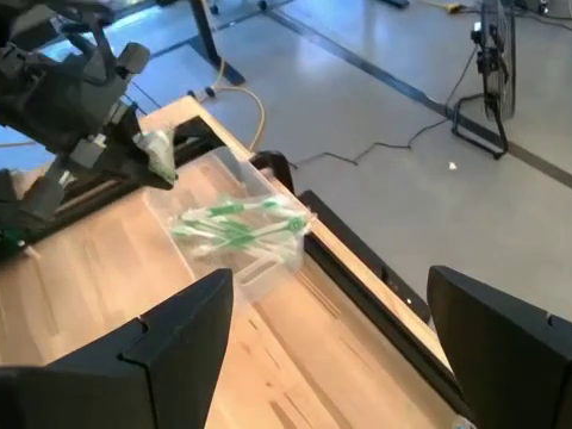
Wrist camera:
Question: i need the depth for the spot at pixel 385,217
Tell me briefly.
Answer: About 5.2 feet.

Question: i need the depth for the spot at pixel 293,70
Tell me briefly.
Answer: About 7.9 feet.

Question: i need the depth for the spot at pixel 490,206
Tell me briefly.
Answer: About 5.0 feet.

Question: i need the depth for the spot at pixel 370,185
Tell me briefly.
Answer: About 5.6 feet.

Question: i need the depth for the spot at pixel 402,165
Tell me briefly.
Answer: About 5.7 feet.

